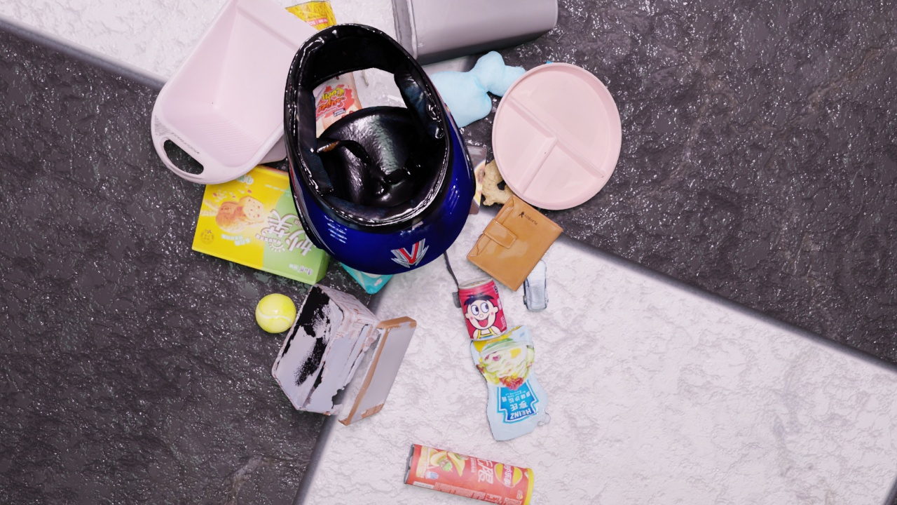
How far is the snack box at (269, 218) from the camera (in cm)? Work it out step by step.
Edge pixels: (198, 219), (329, 258)
Actual size ≈ 22.0 cm
Size in pixels = √((329 - 198)² + (258 - 219)²) = 137 px
Focal length ≈ 640 px
Depth = focal length × actual size / size in pixels = 640 × 22.0 / 137 = 102.8 cm
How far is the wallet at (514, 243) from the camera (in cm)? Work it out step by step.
Edge pixels: (538, 210), (489, 275)
Actual size ≈ 13.1 cm
Size in pixels = √((538 - 489)² + (275 - 210)²) = 81 px
Depth = focal length × actual size / size in pixels = 640 × 13.1 / 81 = 103.5 cm
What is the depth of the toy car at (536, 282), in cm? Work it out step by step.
Edge pixels: (539, 260), (541, 310)
Actual size ≈ 8.3 cm
Size in pixels = √((541 - 539)² + (310 - 260)²) = 50 px
Depth = focal length × actual size / size in pixels = 640 × 8.3 / 50 = 106.2 cm
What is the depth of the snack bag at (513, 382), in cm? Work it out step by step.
Edge pixels: (497, 336), (524, 435)
Actual size ≈ 17.6 cm
Size in pixels = √((524 - 497)² + (435 - 336)²) = 103 px
Depth = focal length × actual size / size in pixels = 640 × 17.6 / 103 = 109.4 cm
